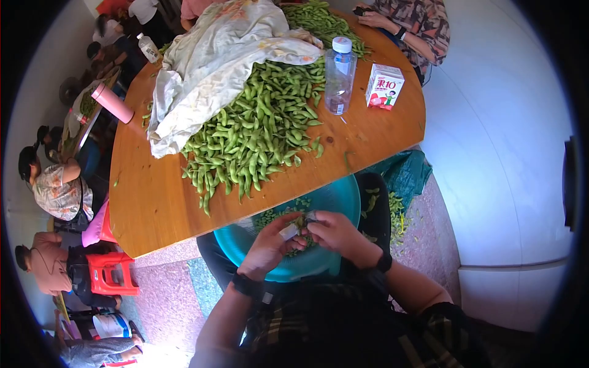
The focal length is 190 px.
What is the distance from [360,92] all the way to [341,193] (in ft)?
0.983

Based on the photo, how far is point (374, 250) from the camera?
0.293 meters

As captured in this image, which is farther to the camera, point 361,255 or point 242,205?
point 242,205

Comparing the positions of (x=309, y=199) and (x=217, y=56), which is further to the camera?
(x=309, y=199)

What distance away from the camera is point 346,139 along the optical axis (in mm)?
382

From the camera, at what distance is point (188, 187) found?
38.4 cm

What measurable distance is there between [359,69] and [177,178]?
0.568m

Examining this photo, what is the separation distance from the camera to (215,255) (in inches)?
19.28

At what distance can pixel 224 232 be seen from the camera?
0.525m

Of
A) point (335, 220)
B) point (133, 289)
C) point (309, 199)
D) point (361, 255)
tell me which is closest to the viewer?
point (361, 255)

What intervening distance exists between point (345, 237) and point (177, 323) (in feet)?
4.680

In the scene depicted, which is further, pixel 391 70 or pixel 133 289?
pixel 133 289

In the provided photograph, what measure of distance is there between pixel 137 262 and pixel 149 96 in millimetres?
1319

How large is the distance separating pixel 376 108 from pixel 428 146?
1052mm

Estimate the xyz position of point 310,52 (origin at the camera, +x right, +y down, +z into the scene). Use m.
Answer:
(0.043, -0.296, 0.350)

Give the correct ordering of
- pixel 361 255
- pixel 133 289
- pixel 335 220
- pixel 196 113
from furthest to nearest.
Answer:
1. pixel 133 289
2. pixel 196 113
3. pixel 335 220
4. pixel 361 255

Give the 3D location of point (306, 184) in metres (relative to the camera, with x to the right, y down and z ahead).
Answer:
(0.030, 0.002, 0.361)

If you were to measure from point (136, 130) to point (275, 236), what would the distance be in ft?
2.070

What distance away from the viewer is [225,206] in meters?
0.364

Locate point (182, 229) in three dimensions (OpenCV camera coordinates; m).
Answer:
(-0.238, 0.101, 0.356)

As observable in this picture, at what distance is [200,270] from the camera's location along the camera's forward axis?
104.6 cm

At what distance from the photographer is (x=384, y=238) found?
455mm

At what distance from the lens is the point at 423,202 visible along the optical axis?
110.5cm
